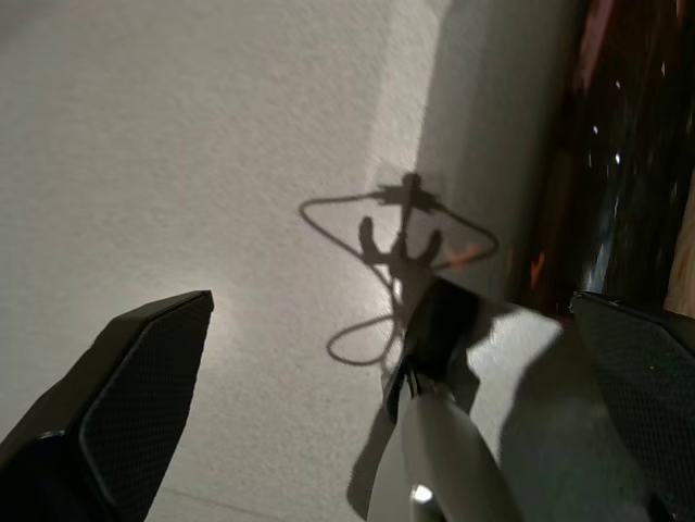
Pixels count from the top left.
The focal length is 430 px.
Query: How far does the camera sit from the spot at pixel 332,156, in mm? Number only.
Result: 530
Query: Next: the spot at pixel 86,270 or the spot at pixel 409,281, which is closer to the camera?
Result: spot at pixel 409,281
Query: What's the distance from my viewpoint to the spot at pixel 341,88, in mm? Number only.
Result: 523
